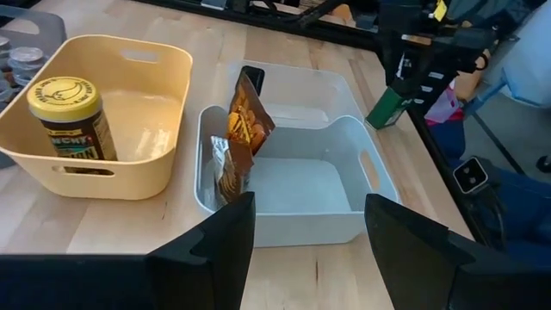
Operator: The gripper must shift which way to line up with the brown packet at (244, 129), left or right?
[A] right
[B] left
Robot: B
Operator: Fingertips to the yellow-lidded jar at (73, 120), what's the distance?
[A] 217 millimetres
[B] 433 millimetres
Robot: A
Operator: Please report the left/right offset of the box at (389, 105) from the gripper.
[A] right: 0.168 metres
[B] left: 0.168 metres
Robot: A
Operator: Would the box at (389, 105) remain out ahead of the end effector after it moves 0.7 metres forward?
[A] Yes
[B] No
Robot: B
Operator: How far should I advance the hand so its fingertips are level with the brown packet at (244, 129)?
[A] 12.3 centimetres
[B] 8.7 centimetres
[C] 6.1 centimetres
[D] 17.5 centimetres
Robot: D
